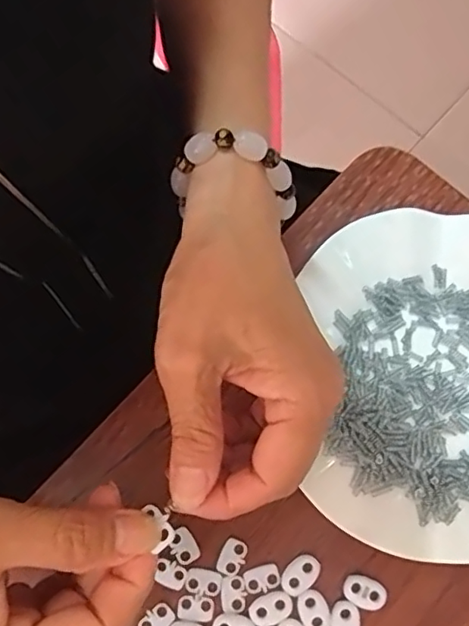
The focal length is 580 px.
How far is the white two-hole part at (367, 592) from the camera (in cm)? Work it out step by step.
Edge pixels: (343, 583), (386, 602)
Physical size ≈ 2.4 cm
Size in pixels = √((386 − 343)² + (602 − 583)²) = 47 px
Depth = focal length × physical size ÷ size in pixels = 580 × 2.4 ÷ 47 = 29.6 cm
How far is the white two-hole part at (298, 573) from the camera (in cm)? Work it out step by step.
Edge pixels: (284, 591), (316, 559)
Physical size ≈ 2.4 cm
Size in pixels = √((316 − 284)² + (591 − 559)²) = 45 px
Depth = focal length × physical size ÷ size in pixels = 580 × 2.4 ÷ 45 = 30.9 cm
